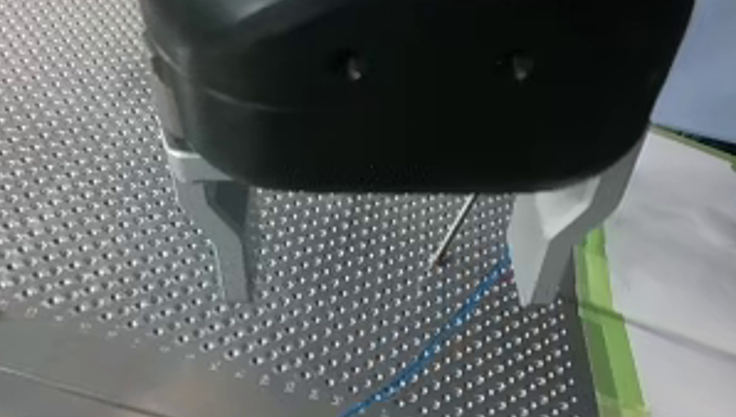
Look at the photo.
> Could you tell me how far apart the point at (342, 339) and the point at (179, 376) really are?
0.144 meters or so.
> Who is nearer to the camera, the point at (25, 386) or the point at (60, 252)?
The point at (25, 386) is closest.
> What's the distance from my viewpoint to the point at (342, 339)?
About 0.625 meters from the camera.
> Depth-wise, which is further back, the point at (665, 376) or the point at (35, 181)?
The point at (665, 376) is farther.
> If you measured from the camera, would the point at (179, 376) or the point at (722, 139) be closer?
The point at (179, 376), by the look of it.
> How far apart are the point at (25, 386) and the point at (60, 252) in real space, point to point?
Close to 0.127 meters.
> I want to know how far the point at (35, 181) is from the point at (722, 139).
Close to 0.981 meters.
